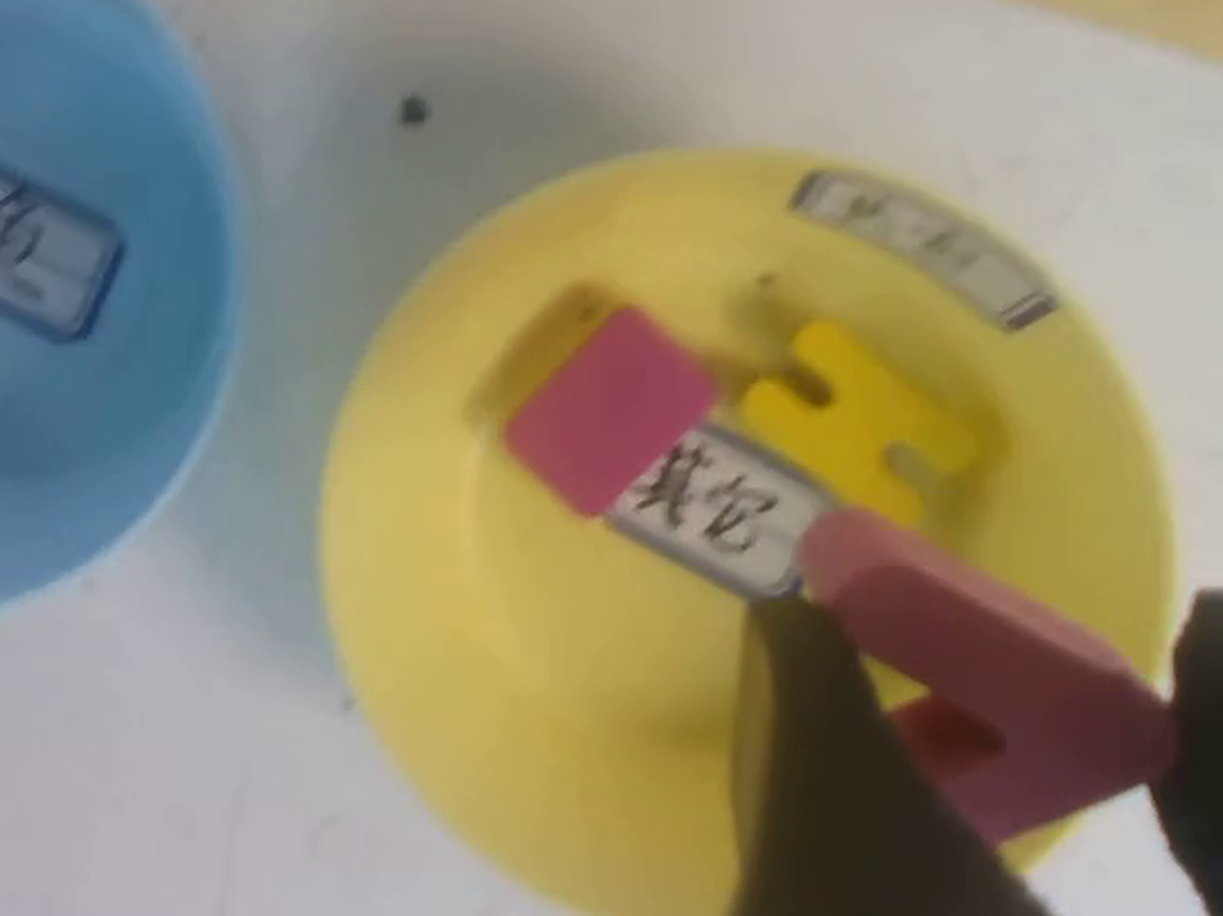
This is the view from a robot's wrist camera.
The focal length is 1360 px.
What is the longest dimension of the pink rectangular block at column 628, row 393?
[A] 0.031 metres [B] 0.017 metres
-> A
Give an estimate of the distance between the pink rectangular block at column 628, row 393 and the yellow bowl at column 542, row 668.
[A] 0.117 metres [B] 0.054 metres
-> B
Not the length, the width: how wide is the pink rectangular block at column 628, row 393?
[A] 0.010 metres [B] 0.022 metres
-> B
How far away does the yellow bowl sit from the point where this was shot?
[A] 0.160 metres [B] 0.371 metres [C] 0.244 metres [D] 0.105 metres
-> C
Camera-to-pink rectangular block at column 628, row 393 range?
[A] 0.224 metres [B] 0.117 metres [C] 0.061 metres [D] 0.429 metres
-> A
